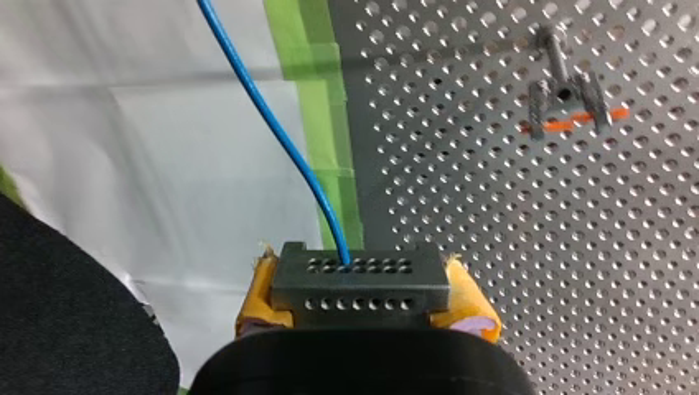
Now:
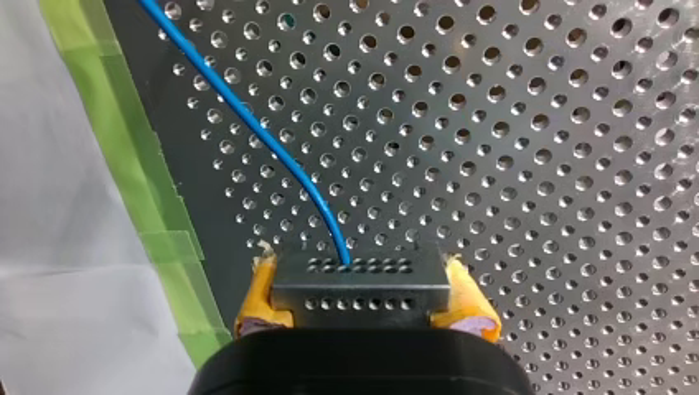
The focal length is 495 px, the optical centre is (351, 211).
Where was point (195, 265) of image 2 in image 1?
hidden
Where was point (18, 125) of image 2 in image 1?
[262, 204]
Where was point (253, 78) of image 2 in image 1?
[439, 202]
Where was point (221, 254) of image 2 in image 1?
hidden
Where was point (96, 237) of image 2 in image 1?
hidden
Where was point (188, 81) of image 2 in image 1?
[394, 198]
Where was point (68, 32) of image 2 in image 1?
[320, 159]
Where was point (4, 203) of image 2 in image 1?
[232, 247]
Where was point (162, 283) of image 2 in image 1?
hidden
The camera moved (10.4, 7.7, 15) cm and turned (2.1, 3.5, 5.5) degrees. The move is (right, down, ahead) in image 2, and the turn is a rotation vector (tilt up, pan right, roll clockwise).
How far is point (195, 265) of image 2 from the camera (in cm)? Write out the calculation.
Same point in image 1: hidden, so can't triangulate
Depth ≈ 35.7 cm
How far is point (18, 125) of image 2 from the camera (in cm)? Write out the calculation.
Same point in image 1: (262, 204)
Lens distortion: small
Corrected for the turn = (262, 204) rotated by (-2.1, -3.5, -5.5) degrees = (231, 232)
Disparity in x = 231 - 18 = 213 px
Pixels from centre = 231 - 351 = -120 px
Depth = (focal length × move right - pixels from centre × move ahead) / disparity = (495 × 10.4 - (-120) × 15) / 213 = (5148 - (-1800)) / 213 = 6948 / 213 = 32.6 cm
